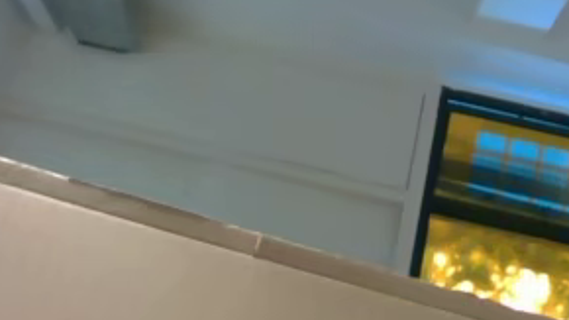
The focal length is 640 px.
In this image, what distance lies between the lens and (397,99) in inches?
106.98

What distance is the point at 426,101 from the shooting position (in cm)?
271.6

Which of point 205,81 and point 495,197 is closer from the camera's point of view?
point 495,197

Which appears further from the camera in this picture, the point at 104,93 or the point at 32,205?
the point at 104,93

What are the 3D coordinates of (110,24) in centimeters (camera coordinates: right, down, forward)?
(-74.0, -58.3, 280.0)

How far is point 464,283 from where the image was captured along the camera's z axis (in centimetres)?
247.9

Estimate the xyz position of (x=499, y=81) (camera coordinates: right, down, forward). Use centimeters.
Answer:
(90.2, -33.0, 260.1)

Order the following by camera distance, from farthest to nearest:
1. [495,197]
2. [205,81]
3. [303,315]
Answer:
[205,81] → [495,197] → [303,315]

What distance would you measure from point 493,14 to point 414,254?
96.2cm

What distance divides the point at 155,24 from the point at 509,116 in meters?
1.626

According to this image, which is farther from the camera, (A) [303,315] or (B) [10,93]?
(B) [10,93]

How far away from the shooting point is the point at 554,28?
7.819ft

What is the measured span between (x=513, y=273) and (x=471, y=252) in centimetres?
18.2

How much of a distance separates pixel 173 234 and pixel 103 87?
2108mm

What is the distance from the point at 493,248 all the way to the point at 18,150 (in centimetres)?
201.6

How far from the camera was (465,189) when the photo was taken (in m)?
2.609

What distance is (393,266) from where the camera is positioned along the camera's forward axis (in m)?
2.457

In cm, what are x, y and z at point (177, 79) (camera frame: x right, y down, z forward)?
(-46.1, -35.3, 283.3)

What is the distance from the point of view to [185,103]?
2.791 m

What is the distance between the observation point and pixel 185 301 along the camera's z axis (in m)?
0.853

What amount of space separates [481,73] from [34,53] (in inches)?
77.48

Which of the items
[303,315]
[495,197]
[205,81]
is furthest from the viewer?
[205,81]

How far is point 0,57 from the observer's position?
2.858m
